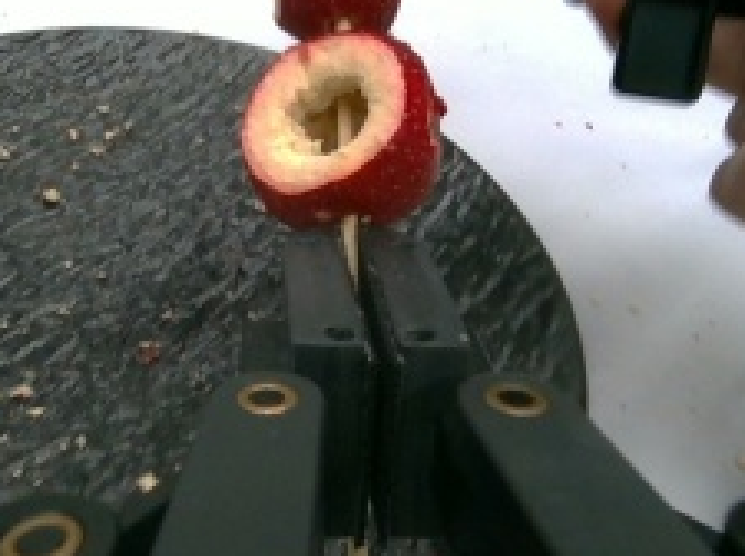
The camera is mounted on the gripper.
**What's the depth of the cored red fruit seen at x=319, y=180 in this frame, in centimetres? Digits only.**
9.7

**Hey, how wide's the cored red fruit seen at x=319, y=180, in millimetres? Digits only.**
27

